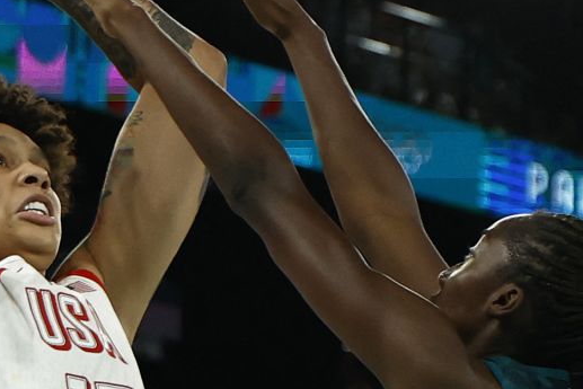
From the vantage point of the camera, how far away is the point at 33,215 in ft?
10.00

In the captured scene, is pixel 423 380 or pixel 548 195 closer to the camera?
pixel 423 380

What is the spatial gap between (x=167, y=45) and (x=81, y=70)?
12453 millimetres

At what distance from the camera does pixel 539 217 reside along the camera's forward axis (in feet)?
8.76

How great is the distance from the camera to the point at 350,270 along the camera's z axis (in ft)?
8.19

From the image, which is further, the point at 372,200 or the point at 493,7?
the point at 493,7

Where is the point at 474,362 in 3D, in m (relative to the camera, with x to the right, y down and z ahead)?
(0.25, 0.23, 2.57)

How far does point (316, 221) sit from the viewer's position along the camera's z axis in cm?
252

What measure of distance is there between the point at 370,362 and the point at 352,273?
12 centimetres

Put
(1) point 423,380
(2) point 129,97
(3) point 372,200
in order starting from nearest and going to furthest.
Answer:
1. (1) point 423,380
2. (3) point 372,200
3. (2) point 129,97

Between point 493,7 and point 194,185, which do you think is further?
point 493,7

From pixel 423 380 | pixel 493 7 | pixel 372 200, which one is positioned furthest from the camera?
pixel 493 7

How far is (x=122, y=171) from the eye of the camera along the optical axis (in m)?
3.29

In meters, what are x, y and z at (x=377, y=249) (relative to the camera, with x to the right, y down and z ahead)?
(0.14, 0.09, 3.06)

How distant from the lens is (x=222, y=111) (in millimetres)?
2587

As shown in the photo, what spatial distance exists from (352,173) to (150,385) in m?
13.5

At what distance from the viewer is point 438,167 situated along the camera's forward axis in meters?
16.7

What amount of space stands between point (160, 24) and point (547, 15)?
51.2 feet

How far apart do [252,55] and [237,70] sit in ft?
0.83

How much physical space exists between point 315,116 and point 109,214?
43cm

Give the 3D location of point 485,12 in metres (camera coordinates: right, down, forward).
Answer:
(1.89, -1.78, 18.16)

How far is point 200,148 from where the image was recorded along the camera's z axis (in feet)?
8.49

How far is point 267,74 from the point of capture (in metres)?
15.5
